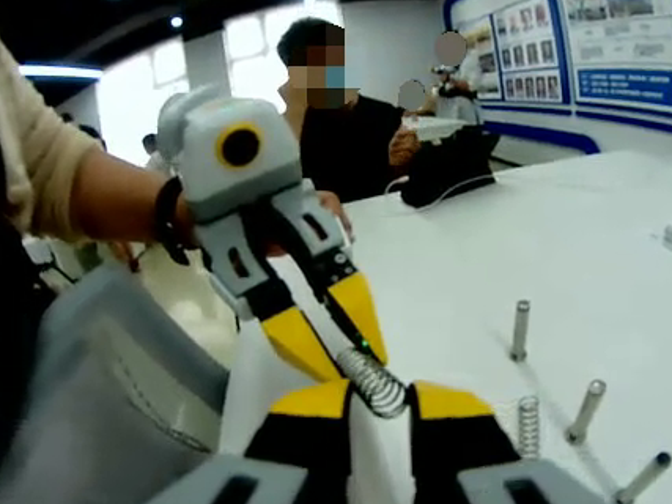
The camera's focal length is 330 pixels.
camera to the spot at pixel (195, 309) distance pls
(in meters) 2.115
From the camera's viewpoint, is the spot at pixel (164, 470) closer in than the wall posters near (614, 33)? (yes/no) Yes.
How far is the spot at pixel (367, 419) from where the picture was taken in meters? 0.234
